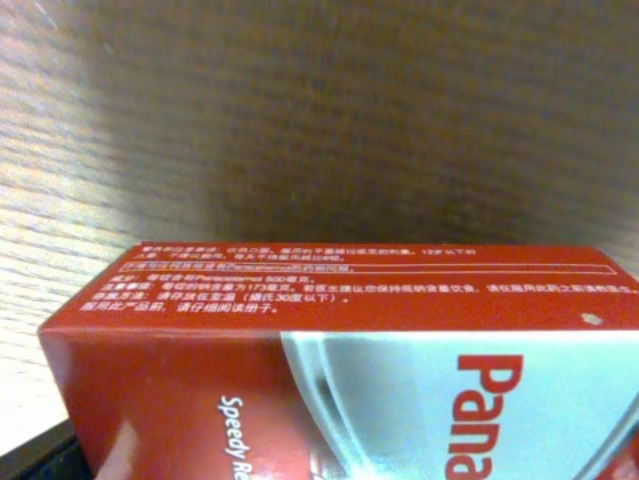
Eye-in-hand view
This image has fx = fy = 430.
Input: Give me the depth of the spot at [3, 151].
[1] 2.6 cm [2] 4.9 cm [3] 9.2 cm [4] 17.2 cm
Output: 3
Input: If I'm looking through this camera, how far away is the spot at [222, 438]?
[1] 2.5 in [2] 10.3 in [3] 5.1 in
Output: 1
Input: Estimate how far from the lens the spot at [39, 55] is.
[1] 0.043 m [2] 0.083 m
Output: 2
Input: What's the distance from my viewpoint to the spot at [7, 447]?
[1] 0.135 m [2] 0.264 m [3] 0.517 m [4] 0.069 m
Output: 1
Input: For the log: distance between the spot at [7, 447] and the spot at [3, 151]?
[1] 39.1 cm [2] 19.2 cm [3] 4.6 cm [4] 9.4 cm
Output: 4
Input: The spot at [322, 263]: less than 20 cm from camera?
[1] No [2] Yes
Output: 2
